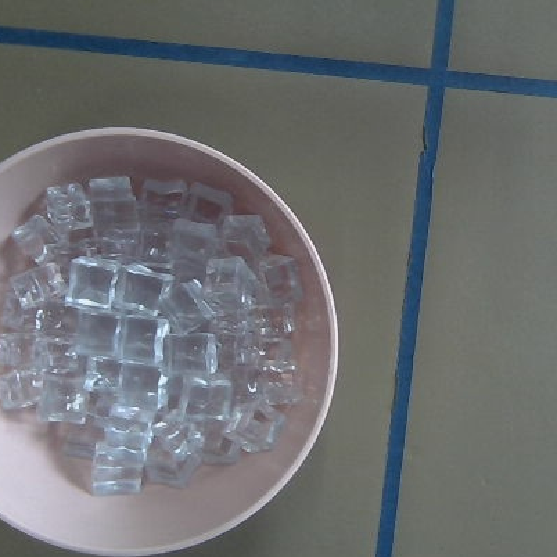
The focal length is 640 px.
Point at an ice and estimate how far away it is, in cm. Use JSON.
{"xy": [35, 239], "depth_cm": 34.0}
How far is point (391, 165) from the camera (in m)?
0.39
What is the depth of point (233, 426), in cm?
34.8
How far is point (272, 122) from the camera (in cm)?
39.1
